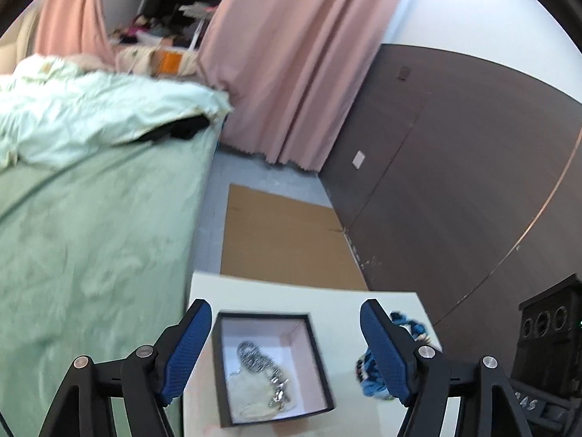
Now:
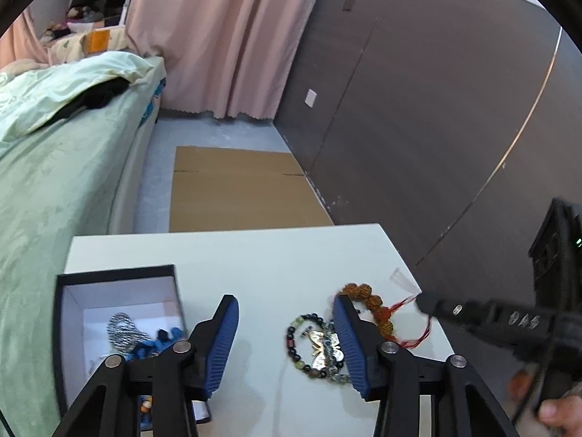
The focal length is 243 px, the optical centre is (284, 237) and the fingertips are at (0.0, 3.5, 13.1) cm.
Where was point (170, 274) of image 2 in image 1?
[296, 320]
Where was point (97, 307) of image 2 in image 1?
[226, 335]
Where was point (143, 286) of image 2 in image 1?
[268, 325]
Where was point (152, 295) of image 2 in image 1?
[274, 331]
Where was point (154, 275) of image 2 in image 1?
[281, 319]
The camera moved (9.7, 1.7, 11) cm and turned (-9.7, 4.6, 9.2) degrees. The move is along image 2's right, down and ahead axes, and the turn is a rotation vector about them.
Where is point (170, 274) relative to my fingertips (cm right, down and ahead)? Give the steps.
In image 1: (296, 320)
Lens distortion: too large to triangulate
Depth ≈ 17.0 cm
Right of the camera ≈ -8.8 cm
Down from the camera ≈ 2.8 cm
From the fingertips = (right, down, depth) - fingertips = (-8.8, 2.8, 17.0) - (0.0, 3.5, 13.1) = (-8.8, -0.7, 3.9) cm
Between the fingers? no
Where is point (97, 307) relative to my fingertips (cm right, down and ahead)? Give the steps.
In image 1: (226, 335)
Lens distortion: too large to triangulate
Depth ≈ 16.6 cm
Right of the camera ≈ -17.0 cm
Down from the camera ≈ 6.4 cm
From the fingertips = (right, down, depth) - fingertips = (-17.0, 6.4, 16.6) - (0.0, 3.5, 13.1) = (-17.0, 2.9, 3.5) cm
Between the fingers? no
